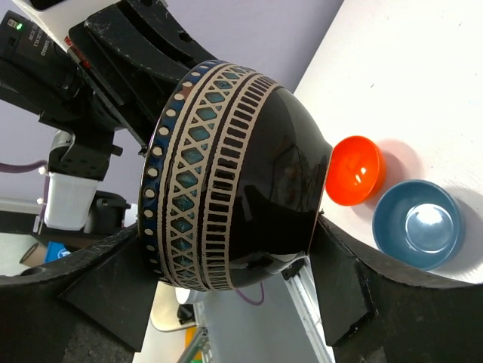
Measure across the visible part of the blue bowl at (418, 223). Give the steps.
Real size ≈ 11.5 cm
Edges: (378, 203), (460, 244)
Size in the image = √((460 − 378)² + (244 − 203)²) = 92 px
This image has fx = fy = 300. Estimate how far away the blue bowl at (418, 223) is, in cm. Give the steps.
Distance = focal length × real size / size in the image = 300 × 11.5 / 92 = 37.5 cm
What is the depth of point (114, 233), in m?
0.517
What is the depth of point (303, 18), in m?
0.687
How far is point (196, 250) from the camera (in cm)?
10.7
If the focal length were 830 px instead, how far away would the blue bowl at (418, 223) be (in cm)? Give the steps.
Distance = focal length × real size / size in the image = 830 × 11.5 / 92 = 103.8 cm
